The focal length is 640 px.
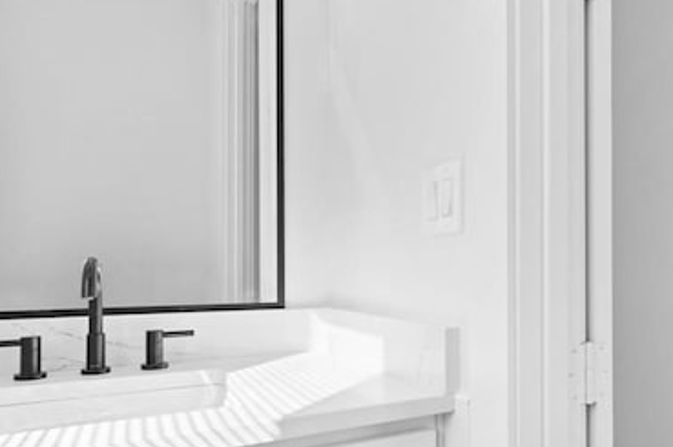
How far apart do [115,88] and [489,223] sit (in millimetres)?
953

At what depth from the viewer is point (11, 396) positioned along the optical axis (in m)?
1.23

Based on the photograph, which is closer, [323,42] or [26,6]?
[26,6]

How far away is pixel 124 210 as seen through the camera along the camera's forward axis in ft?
5.04

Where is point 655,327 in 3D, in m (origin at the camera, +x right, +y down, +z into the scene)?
(1.27, 0.41, 2.39)

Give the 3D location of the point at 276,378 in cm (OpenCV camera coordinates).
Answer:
(-12, 32, 130)

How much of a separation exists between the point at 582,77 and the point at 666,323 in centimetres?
164

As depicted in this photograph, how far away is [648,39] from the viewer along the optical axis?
8.16ft

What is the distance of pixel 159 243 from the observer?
5.10ft

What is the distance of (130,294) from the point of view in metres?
1.51

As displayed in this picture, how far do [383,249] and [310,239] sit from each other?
0.33 metres

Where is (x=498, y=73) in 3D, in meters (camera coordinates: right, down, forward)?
(0.27, -0.25, 1.06)

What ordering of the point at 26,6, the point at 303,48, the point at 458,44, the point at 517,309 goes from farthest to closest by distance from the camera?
the point at 303,48 > the point at 26,6 > the point at 458,44 > the point at 517,309

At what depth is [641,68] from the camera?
99.1 inches

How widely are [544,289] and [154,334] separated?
84 centimetres

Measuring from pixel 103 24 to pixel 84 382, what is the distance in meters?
0.81

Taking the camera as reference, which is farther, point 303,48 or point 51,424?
point 303,48

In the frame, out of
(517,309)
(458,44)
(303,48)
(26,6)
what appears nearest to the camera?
(517,309)

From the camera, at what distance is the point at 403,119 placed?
136 centimetres

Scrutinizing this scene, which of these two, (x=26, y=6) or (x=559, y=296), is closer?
(x=559, y=296)

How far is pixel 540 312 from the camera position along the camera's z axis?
1.02m

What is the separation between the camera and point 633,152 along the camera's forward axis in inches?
100

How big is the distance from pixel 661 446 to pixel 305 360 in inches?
65.4
